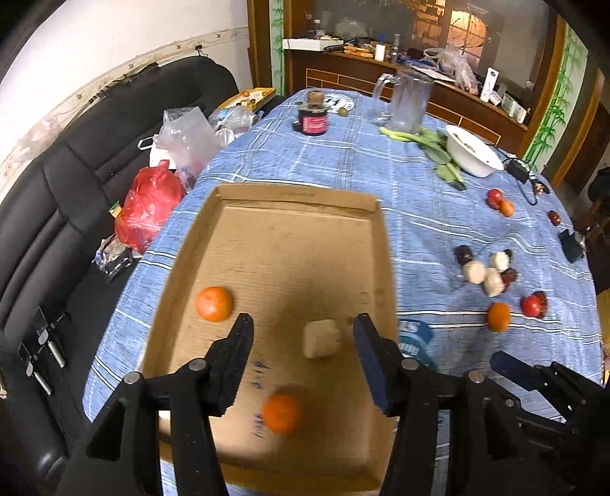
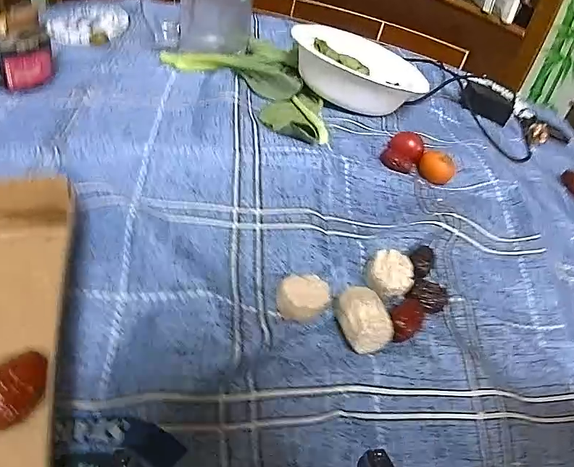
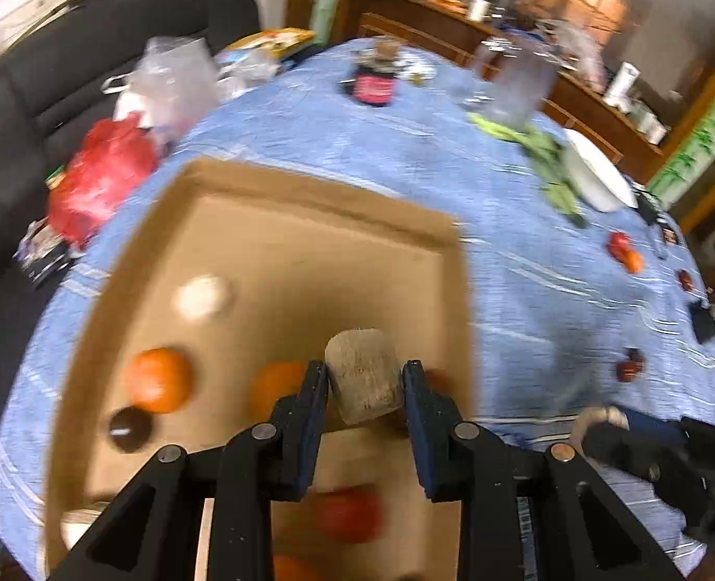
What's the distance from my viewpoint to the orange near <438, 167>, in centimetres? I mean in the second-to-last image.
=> The depth of the orange near <438, 167> is 39.1 centimeters.
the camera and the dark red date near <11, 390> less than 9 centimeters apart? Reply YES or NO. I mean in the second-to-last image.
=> NO.
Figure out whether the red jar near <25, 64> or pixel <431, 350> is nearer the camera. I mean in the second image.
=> Of pixel <431, 350> and the red jar near <25, 64>, the camera is closer to pixel <431, 350>.
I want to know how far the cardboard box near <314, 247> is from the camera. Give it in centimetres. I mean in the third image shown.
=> The distance between the lens and the cardboard box near <314, 247> is 22.4 centimeters.
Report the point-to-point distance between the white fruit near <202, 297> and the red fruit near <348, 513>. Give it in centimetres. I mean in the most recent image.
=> The estimated distance from the red fruit near <348, 513> to the white fruit near <202, 297> is 13.6 centimeters.
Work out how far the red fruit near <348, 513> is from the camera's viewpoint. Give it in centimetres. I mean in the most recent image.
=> The red fruit near <348, 513> has a depth from the camera of 12.3 centimeters.
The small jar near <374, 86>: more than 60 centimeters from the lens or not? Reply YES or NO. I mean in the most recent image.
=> NO.
